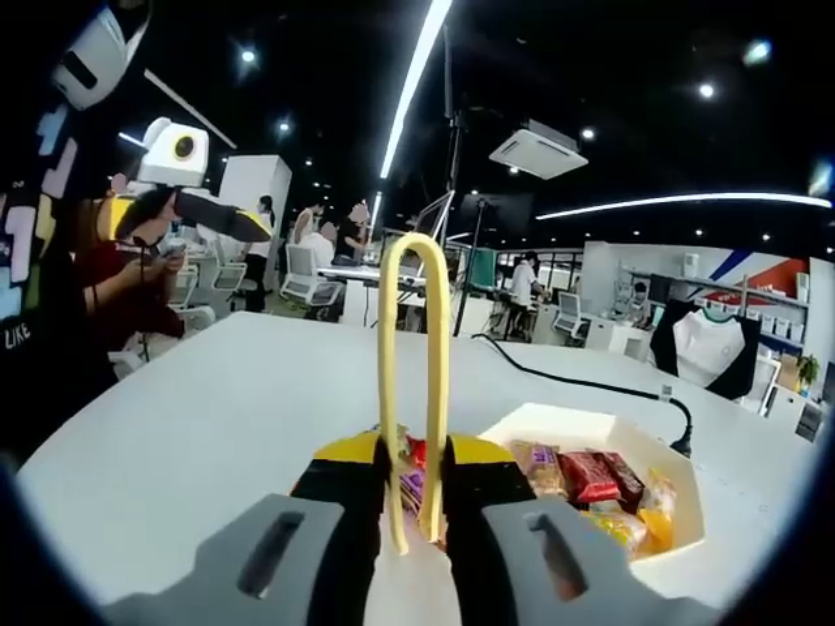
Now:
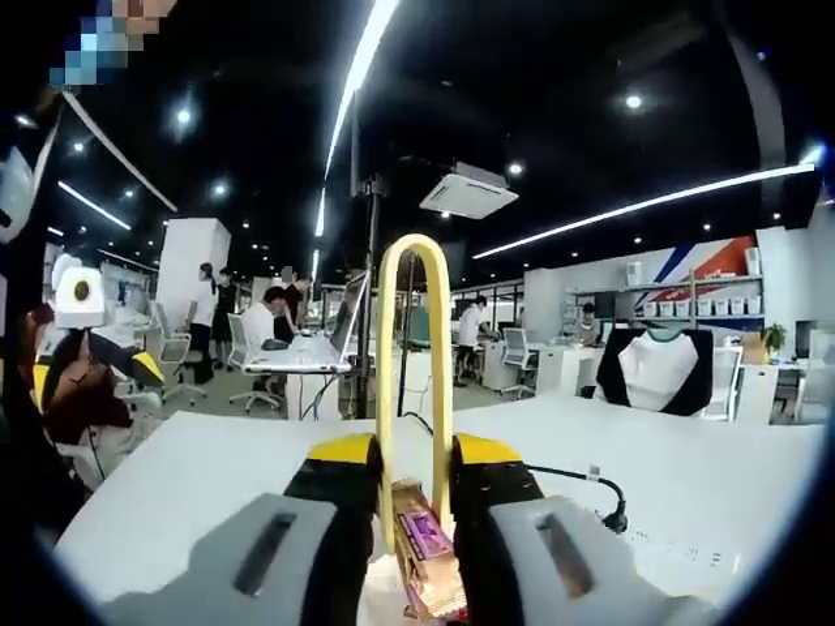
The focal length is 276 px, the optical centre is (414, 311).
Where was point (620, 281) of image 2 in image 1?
[676, 269]
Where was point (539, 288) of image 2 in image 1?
[597, 261]
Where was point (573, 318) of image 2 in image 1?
[626, 297]
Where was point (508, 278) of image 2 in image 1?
[567, 245]
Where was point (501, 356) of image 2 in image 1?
[553, 320]
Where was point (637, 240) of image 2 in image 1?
[698, 232]
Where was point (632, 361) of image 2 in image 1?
[684, 334]
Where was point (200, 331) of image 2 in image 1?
[256, 262]
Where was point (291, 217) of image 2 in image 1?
[355, 158]
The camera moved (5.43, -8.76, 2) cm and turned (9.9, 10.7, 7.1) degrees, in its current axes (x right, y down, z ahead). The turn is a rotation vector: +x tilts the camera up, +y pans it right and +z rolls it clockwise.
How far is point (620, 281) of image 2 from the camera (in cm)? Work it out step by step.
Same point in image 1: (676, 269)
Lens distortion: too large to triangulate
Depth ≈ 405.0 cm
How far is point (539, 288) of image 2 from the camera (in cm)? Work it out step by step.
Same point in image 1: (597, 261)
Lens distortion: too large to triangulate
Depth ≈ 562.1 cm
